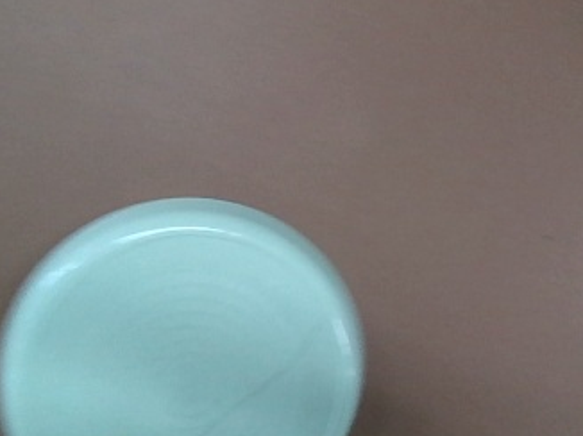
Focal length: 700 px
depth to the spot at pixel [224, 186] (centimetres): 36.8
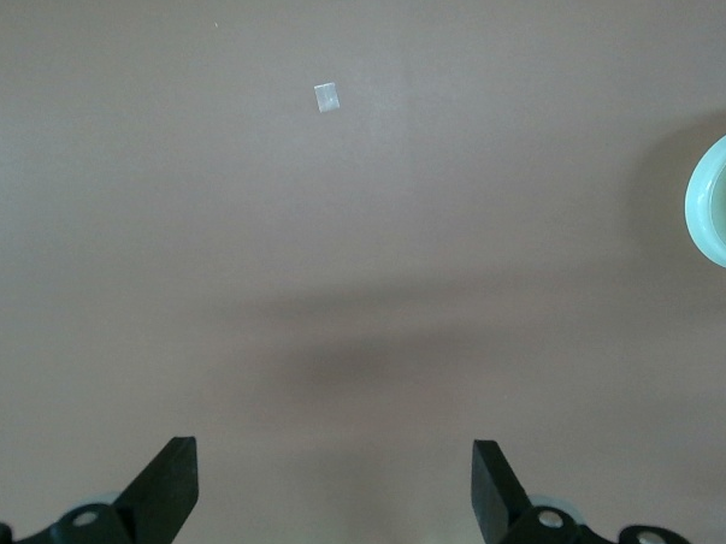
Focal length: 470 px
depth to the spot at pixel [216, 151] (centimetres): 56.1
